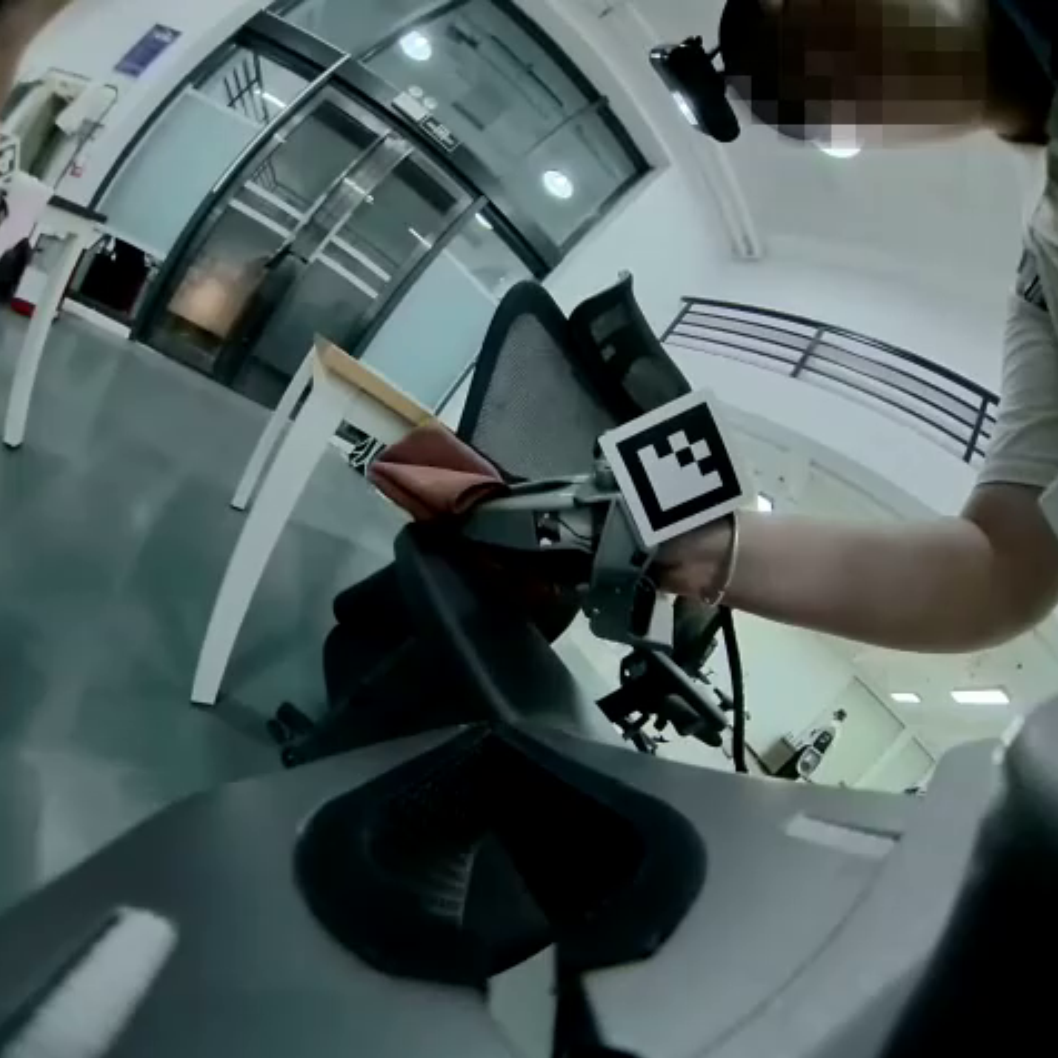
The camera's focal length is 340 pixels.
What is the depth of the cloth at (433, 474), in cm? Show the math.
True size ≈ 6.8 cm
Edges: (400, 508), (463, 445)
Apparent size = √((463 − 400)² + (508 − 445)²) = 89 px
Depth = focal length × true size / apparent size = 340 × 6.8 / 89 = 26.0 cm
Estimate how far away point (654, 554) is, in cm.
17.4
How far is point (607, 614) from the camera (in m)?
0.22
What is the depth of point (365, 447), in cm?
257.3
